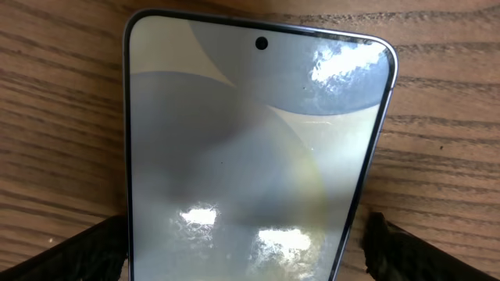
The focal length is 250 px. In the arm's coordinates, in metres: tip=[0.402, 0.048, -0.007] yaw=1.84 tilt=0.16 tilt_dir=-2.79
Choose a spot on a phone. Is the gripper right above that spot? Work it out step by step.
Phone: pixel (258, 96)
Where the gripper would land: (248, 230)
Error right in the picture ≈ 0.002 m
Error up in the picture ≈ 0.050 m
Picture right, in the arm's axes = (cos(yaw), sin(yaw)) = (cos(1.84), sin(1.84)) = (-0.266, 0.964)
Picture up, in the arm's axes = (-sin(yaw), cos(yaw)) = (-0.964, -0.266)
Move = error right × picture right + error up × picture up = 0.002 × (-0.266, 0.964) + 0.050 × (-0.964, -0.266) = (-0.049, -0.011) m
New position = tip + move = (0.402, 0.048) + (-0.049, -0.011) = (0.353, 0.037) m
Distance to move = √((-0.049)² + (-0.011)²) = 0.050 m
Lined up (within 0.02 m)? 0.050 ≥ 0.02, so no
